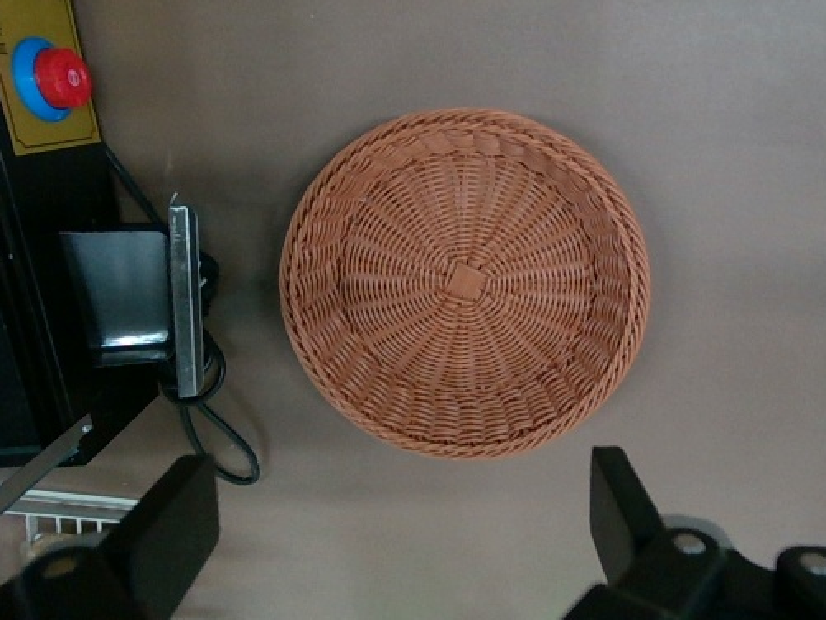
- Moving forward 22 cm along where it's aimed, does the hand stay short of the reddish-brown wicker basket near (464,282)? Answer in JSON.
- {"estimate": true}
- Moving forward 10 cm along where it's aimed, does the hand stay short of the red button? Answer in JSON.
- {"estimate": true}
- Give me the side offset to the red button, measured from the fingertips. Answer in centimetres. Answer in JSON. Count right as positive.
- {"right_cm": -28.7}
